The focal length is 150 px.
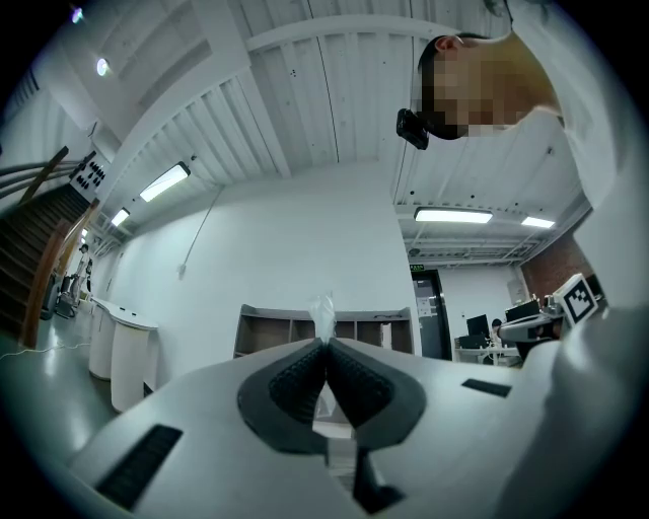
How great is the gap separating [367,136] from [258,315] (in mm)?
1769

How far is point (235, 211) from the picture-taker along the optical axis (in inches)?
55.56

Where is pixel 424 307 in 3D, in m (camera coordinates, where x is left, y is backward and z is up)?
(-2.311, -3.038, -1.058)

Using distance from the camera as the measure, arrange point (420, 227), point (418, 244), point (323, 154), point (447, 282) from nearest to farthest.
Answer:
1. point (323, 154)
2. point (420, 227)
3. point (418, 244)
4. point (447, 282)

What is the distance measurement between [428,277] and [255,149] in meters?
4.180

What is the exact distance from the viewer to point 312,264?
3.215 ft

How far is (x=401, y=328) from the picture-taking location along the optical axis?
0.689 metres

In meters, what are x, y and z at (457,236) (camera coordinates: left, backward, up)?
(-2.575, -2.347, 0.472)

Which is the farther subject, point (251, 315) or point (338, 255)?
point (338, 255)

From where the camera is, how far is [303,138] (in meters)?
1.271

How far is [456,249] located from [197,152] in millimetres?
4904

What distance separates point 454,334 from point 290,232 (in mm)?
3885

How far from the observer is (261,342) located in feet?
2.581

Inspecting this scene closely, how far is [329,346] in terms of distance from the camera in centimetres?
10.1

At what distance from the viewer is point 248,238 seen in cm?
119.1

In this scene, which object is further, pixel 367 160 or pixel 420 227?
pixel 420 227

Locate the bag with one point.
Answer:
(321, 309)

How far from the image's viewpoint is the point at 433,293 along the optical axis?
10.234 ft
